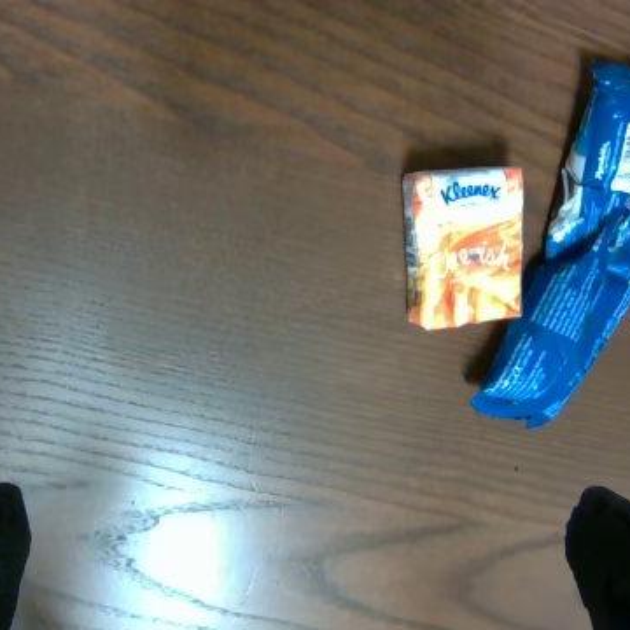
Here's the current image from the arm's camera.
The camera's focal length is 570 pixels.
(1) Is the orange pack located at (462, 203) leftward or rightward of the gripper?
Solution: right
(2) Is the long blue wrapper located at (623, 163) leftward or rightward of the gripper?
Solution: right
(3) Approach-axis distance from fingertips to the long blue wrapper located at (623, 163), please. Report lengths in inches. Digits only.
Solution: 8.0
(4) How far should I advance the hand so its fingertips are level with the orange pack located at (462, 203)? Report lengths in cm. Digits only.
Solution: 18.5
